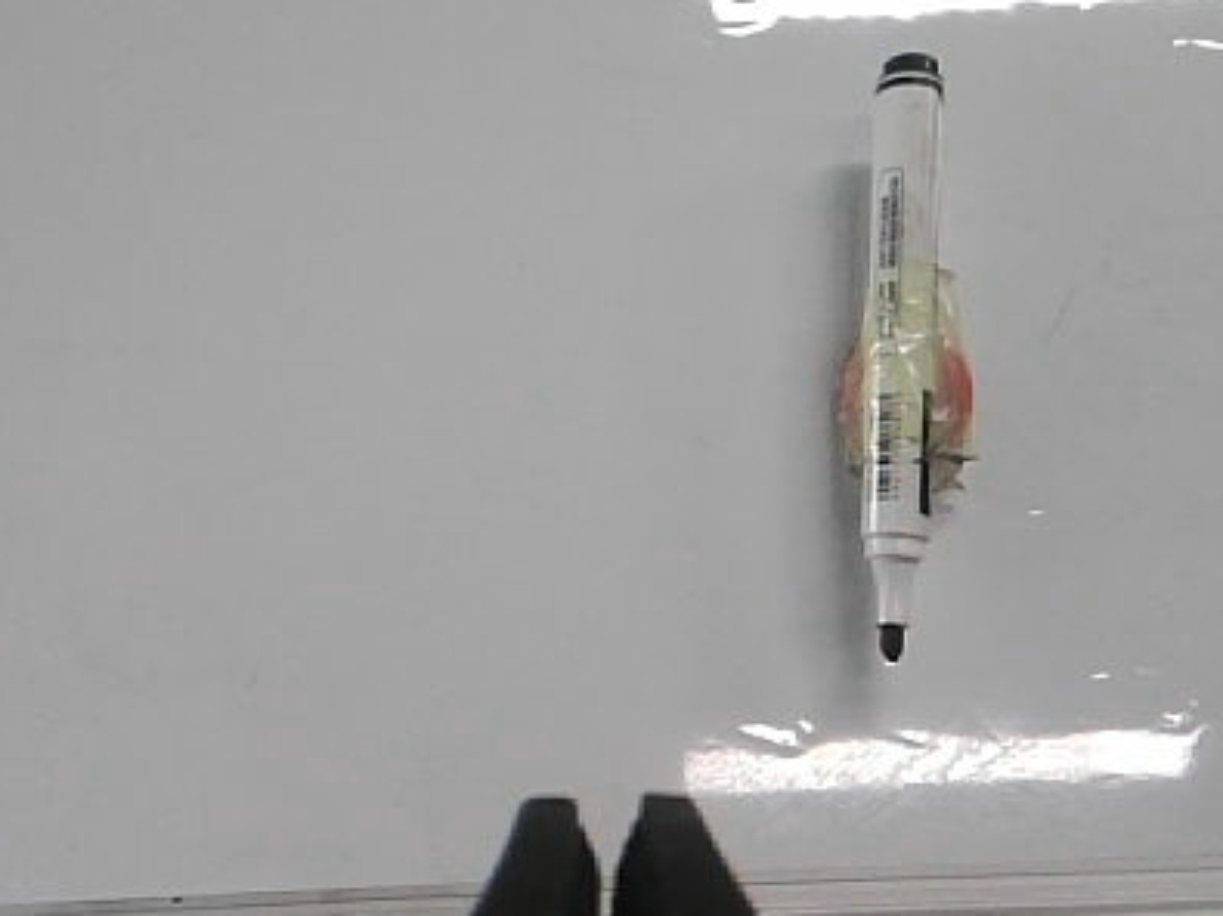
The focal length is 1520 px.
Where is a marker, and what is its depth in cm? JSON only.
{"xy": [905, 391], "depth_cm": 33.0}
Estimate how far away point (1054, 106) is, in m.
0.38
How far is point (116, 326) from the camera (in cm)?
35.9
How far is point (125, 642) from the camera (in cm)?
34.0
